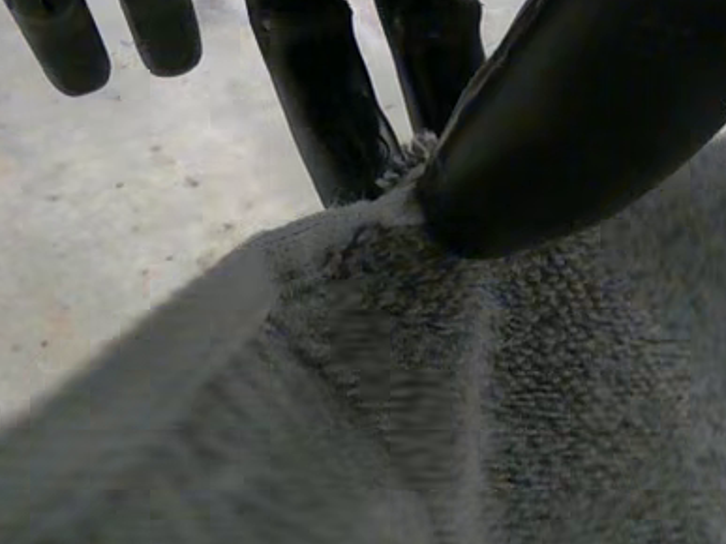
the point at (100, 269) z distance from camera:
26.2 inches.
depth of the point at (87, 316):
25.5 inches.
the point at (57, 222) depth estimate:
26.9 inches.
